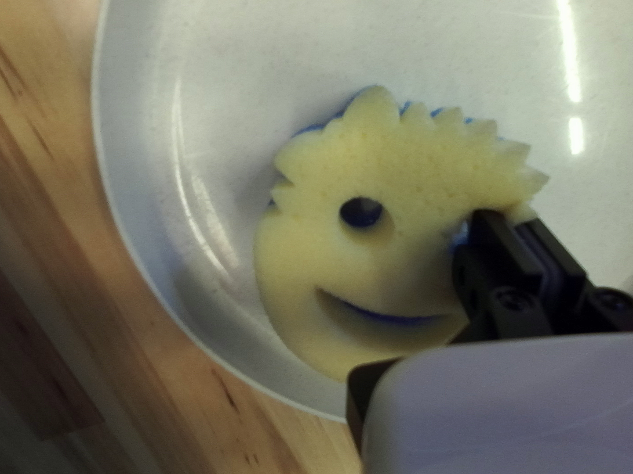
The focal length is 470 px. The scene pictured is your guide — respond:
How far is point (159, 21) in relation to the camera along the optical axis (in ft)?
0.517

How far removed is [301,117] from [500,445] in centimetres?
14.0

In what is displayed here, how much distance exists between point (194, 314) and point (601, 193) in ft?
0.581

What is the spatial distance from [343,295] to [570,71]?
12.2cm

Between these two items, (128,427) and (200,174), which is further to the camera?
(128,427)

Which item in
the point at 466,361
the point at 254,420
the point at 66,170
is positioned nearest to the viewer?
the point at 466,361

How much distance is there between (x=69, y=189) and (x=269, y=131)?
8.2cm

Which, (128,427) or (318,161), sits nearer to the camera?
(318,161)

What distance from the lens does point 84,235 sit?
190mm

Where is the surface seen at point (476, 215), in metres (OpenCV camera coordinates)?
(0.050, -0.007, 0.147)

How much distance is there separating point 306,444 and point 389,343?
0.343 ft

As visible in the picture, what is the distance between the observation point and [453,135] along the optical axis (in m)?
0.140

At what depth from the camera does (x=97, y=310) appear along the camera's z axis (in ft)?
0.664

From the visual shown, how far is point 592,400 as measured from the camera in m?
0.068

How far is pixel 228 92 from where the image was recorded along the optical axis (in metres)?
0.172

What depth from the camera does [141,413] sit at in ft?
0.734

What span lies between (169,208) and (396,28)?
0.352ft

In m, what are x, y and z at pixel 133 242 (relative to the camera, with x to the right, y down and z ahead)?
(-0.065, 0.002, 0.166)

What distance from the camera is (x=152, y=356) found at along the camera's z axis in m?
0.213

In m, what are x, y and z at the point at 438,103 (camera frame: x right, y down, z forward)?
(0.047, -0.051, 0.180)

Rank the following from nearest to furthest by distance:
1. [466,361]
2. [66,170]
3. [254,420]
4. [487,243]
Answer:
[466,361]
[487,243]
[66,170]
[254,420]

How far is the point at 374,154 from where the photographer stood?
14.4 centimetres

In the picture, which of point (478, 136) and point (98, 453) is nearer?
point (478, 136)
